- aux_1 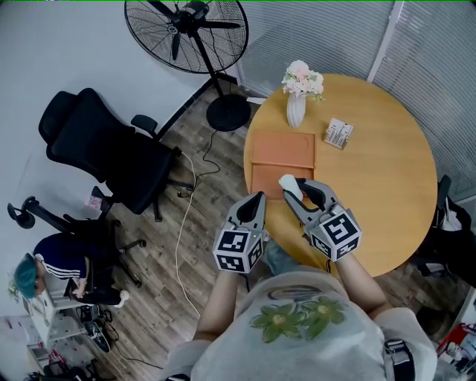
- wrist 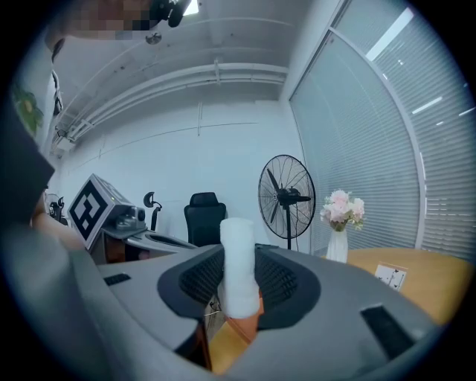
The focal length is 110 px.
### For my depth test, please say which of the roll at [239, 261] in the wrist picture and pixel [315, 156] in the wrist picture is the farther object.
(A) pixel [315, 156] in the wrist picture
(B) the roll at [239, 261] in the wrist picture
A

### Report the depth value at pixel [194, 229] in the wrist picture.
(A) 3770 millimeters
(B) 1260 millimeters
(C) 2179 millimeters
B

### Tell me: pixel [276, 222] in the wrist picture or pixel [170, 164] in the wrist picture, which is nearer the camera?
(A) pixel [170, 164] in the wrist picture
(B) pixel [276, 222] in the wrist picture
B

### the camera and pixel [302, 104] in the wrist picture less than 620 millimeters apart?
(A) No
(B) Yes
A

